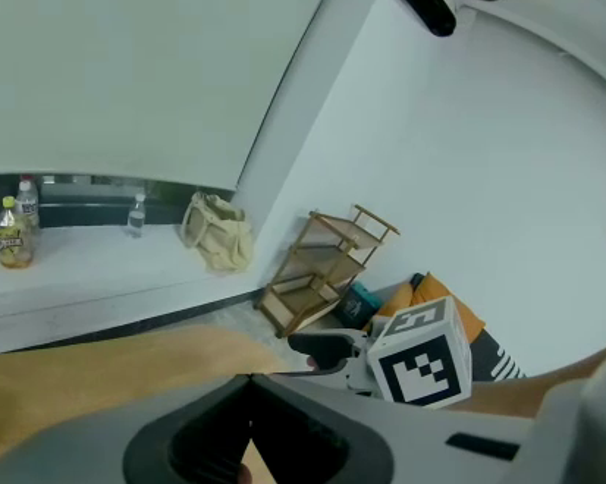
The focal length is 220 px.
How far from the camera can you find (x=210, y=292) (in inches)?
38.37

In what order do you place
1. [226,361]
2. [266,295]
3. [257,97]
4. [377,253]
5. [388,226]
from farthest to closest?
[377,253], [388,226], [266,295], [257,97], [226,361]

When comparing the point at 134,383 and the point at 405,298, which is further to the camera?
the point at 405,298

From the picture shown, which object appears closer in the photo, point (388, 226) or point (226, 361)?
point (226, 361)

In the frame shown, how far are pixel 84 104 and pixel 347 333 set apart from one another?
78.1 centimetres

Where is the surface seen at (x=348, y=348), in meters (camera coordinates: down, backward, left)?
(0.123, -0.247, -0.057)

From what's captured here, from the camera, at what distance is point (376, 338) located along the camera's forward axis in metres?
0.212

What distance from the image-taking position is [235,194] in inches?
40.58

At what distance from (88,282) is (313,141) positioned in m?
0.942

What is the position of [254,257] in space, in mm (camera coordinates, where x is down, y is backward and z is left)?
(75, -1085, 239)

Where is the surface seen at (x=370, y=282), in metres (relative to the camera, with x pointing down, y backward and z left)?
(0.320, -1.820, -0.557)

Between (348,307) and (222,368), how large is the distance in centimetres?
145.4

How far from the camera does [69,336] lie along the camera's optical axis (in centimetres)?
45.2

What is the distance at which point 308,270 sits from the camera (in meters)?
1.711

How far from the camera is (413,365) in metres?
0.148

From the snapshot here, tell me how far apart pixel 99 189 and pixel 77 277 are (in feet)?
1.567

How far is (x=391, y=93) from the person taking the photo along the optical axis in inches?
44.65

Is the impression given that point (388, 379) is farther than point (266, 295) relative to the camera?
No

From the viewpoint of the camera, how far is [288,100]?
0.871 m

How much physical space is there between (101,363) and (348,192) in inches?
58.50

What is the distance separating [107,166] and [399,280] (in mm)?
1880

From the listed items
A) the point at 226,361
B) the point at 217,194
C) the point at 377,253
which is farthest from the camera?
the point at 377,253

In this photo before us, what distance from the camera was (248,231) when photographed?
870 mm
